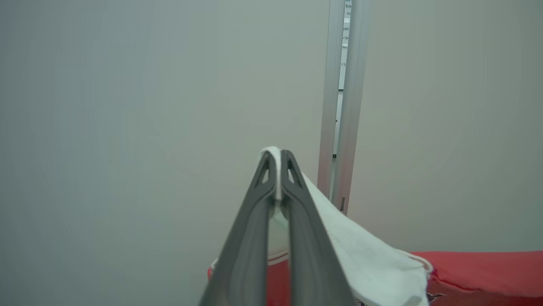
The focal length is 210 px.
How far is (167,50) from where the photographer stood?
37.7cm

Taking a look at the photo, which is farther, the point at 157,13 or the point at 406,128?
the point at 406,128

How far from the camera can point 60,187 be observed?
0.438 meters

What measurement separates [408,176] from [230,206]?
0.408m

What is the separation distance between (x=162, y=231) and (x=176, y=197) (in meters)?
0.095

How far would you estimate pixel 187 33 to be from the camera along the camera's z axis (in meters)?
0.373

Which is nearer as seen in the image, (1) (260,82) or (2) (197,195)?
(1) (260,82)

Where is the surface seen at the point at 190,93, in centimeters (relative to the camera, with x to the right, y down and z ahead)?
(-16.0, -9.9, 39.8)

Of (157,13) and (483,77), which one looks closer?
(157,13)

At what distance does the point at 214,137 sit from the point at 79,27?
0.320 m

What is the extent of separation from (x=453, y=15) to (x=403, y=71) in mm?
141

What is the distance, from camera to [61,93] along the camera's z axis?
0.387 metres

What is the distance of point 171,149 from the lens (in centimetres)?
42.6

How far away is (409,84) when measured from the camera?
41.4 centimetres

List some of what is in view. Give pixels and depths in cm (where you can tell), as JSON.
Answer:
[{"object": "pale wall", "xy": [127, 106], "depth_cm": 40.0}, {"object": "garment", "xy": [373, 263]}, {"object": "metal post", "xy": [353, 106], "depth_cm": 41.7}]

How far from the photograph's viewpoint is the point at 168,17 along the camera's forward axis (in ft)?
1.201

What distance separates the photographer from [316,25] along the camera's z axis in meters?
0.380

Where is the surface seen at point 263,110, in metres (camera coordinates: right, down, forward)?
(-0.018, -0.069, 0.412)
